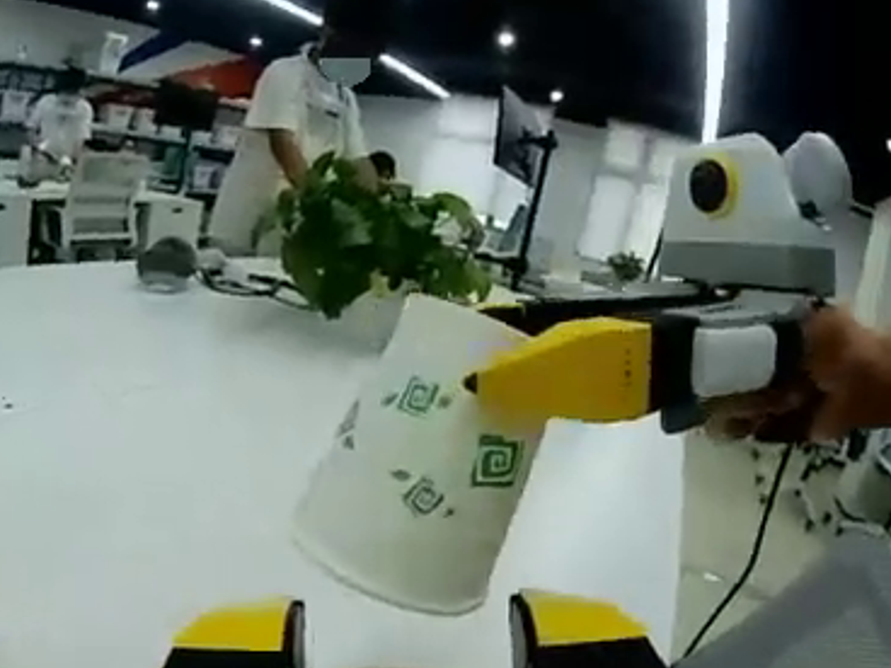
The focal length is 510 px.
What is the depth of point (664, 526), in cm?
49.1
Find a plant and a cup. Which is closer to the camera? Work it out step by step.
Plant: pixel (354, 238), depth ≈ 71.1 cm
Cup: pixel (415, 492), depth ≈ 12.8 cm
Compare the depths: 12.8 < 71.1
Closer to the camera: cup
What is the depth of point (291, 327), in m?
0.864
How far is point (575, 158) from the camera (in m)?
5.375
